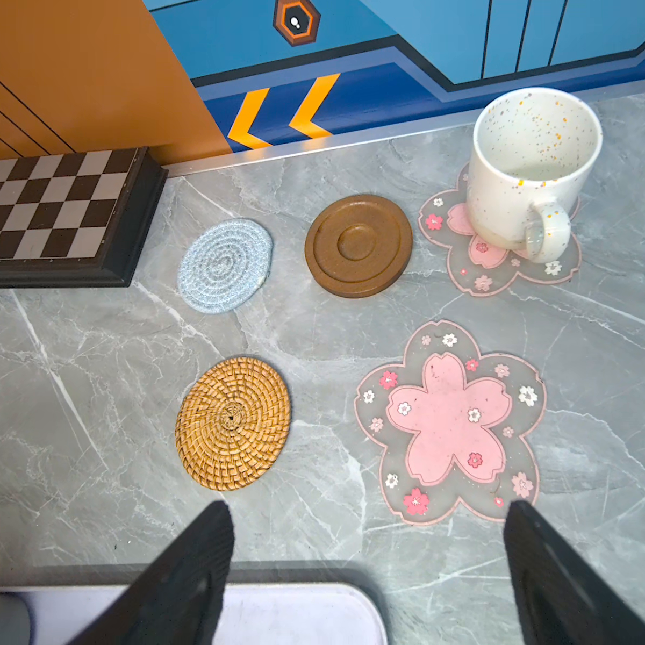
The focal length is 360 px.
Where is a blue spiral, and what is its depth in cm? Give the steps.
Position in the image: (226, 264)
Edges: (188, 304), (264, 228)
Apparent span = √((264 - 188)² + (304 - 228)²) = 107 px
Real span ≈ 10.9 cm
Distance from the camera = focal length · real span / apparent span = 360 · 10.9 / 107 = 36.7 cm
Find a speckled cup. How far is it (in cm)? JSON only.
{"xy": [532, 168], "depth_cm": 34.3}
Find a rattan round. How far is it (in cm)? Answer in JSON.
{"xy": [232, 425], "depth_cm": 32.0}
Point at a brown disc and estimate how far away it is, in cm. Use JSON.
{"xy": [356, 244], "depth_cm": 36.8}
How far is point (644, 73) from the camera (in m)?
0.414
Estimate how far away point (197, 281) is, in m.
0.384
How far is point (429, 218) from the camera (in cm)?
37.0
